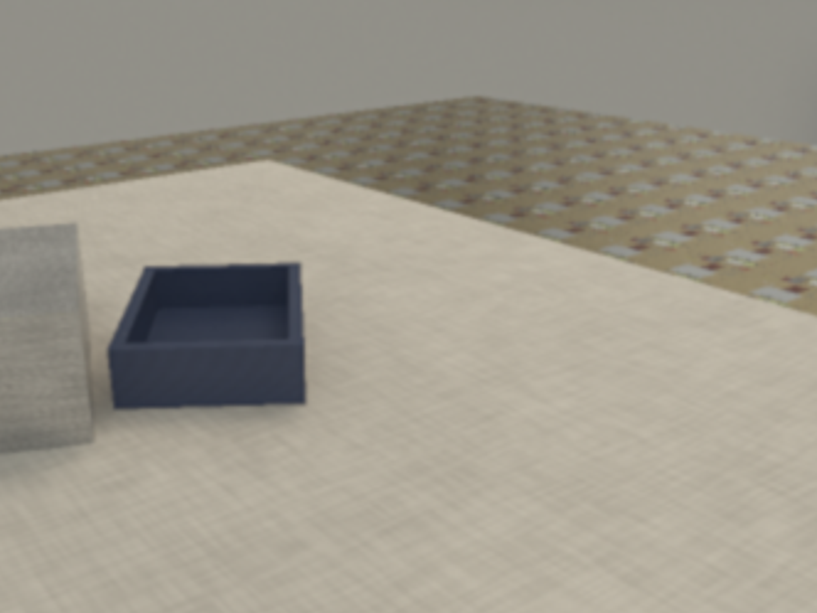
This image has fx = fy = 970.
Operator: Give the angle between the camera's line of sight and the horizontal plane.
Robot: 20°
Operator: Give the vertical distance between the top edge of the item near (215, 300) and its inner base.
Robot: 2 cm
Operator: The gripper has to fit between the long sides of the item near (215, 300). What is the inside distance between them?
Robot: 7 cm
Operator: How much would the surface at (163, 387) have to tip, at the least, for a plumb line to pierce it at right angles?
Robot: 90°
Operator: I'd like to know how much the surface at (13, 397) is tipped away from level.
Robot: 90°
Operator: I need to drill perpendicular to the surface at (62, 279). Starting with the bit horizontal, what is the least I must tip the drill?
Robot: 89°
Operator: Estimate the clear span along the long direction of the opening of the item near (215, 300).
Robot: 10 cm
